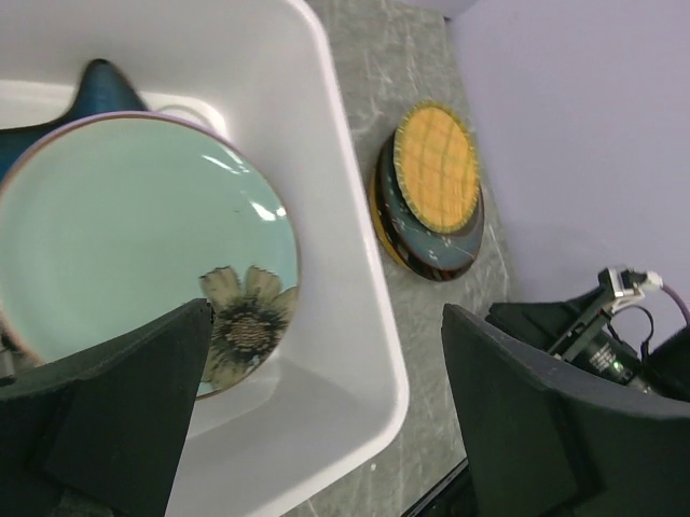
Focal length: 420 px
How much distance separates the camera from the point at (404, 275)?
Answer: 582 millimetres.
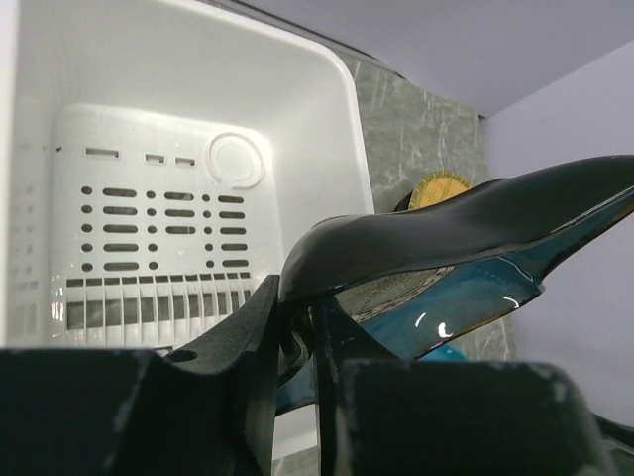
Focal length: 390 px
How much distance separates the camera from the point at (276, 17)?
Answer: 580 millimetres.
